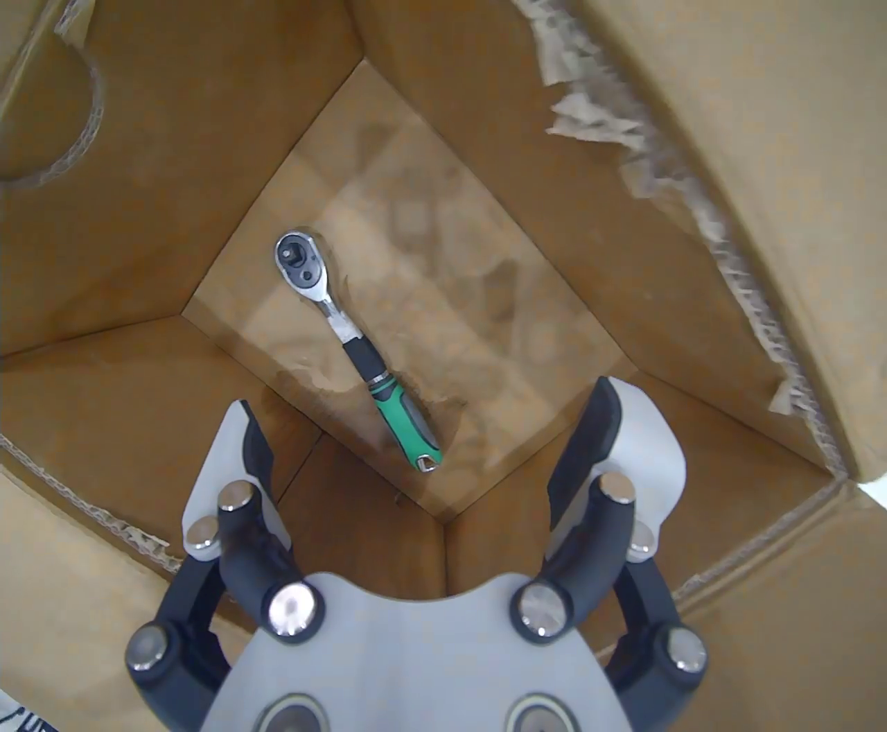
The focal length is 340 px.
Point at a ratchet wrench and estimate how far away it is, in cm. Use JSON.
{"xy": [350, 338], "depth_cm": 23.5}
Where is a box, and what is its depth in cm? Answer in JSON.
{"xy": [137, 206], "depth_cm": 14.1}
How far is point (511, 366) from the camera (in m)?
0.267
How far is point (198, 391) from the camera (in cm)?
21.0
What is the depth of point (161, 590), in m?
0.135
